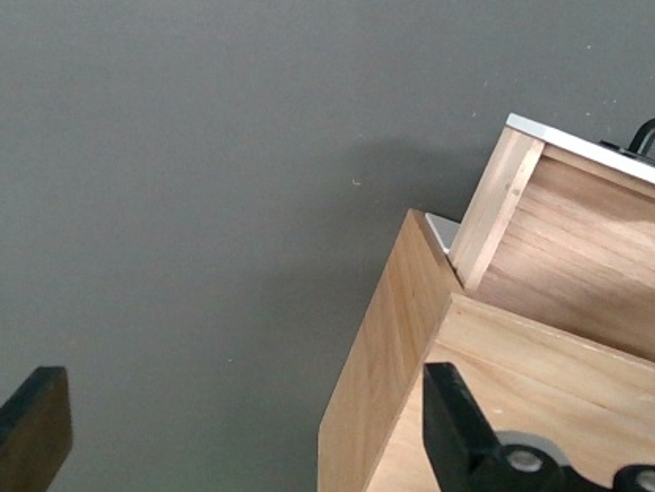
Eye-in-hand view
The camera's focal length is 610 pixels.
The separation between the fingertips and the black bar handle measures 36 cm.
